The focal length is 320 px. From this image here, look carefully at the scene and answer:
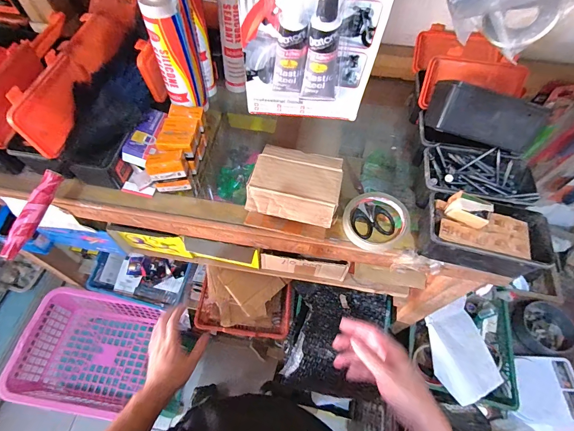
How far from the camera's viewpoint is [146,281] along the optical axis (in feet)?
2.970

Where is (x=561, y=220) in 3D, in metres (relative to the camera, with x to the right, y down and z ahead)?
(0.847, 0.015, 1.031)

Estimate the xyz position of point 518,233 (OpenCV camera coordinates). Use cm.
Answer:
(28.9, 2.3, 41.5)

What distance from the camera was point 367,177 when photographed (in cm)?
73.1

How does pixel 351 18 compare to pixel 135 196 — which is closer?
pixel 351 18

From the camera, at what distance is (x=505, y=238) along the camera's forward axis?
1.352 feet

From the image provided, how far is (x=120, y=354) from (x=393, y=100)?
107.2cm

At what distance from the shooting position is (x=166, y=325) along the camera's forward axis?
20.96 inches

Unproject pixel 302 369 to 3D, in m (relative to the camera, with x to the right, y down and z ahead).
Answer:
(0.032, 0.338, 0.704)

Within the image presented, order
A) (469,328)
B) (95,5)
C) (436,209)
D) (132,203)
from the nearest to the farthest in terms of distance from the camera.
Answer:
1. (436,209)
2. (132,203)
3. (95,5)
4. (469,328)

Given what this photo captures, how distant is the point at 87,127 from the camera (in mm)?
434

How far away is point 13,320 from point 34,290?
13.6cm

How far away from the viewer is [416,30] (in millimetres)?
620

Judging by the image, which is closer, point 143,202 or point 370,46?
point 370,46

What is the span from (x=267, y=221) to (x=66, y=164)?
0.284 metres

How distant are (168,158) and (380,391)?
407 millimetres

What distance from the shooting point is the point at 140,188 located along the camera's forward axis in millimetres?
477

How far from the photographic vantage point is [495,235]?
0.415 meters

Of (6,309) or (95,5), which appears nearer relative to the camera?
(95,5)

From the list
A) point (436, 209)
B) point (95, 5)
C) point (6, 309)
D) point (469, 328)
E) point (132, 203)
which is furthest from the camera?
point (6, 309)

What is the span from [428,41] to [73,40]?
60.5 cm

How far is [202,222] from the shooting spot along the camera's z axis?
475 millimetres

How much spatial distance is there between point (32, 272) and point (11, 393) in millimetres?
686
